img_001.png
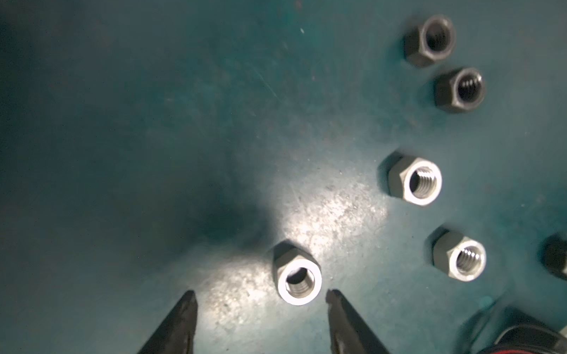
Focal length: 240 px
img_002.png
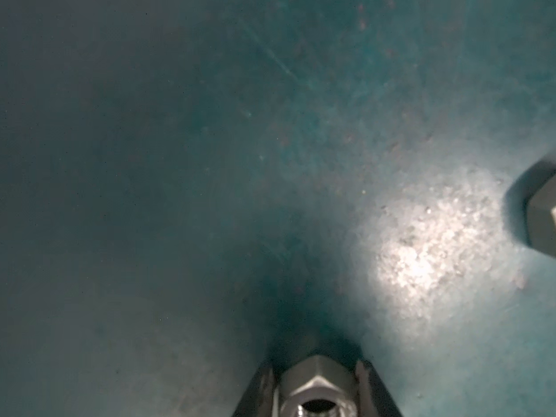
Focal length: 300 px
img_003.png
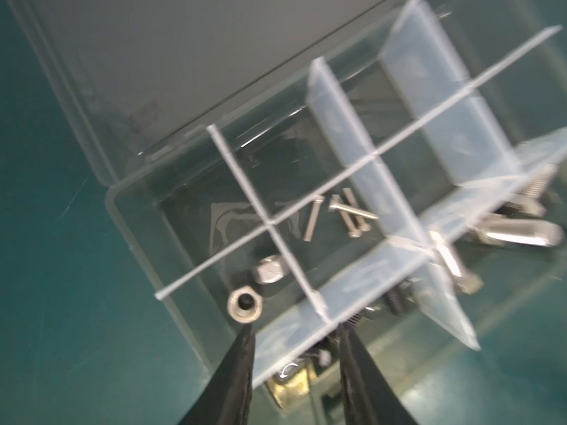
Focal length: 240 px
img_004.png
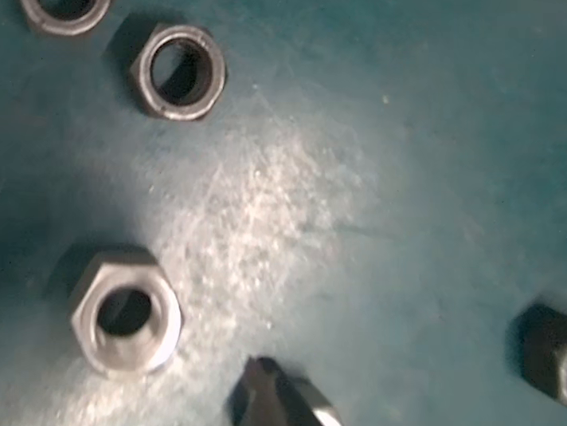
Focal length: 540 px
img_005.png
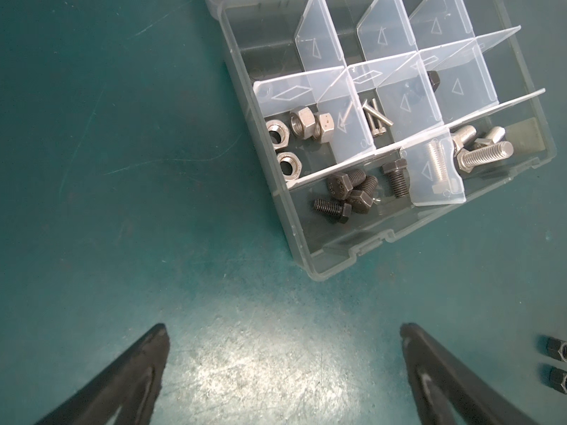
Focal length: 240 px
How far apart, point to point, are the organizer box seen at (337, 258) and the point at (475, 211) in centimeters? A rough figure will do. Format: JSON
{"result_cm": 20}
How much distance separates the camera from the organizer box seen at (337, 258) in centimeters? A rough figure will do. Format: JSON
{"result_cm": 18}
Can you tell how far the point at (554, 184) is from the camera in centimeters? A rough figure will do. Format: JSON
{"result_cm": 31}
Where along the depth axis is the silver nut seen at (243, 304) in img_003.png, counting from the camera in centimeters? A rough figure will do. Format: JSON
{"result_cm": 19}
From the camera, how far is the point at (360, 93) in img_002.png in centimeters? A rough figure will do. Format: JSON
{"result_cm": 8}
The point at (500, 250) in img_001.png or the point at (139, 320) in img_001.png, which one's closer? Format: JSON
{"result": "point at (139, 320) in img_001.png"}
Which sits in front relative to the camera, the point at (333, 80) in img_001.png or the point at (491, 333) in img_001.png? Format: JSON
{"result": "point at (333, 80) in img_001.png"}
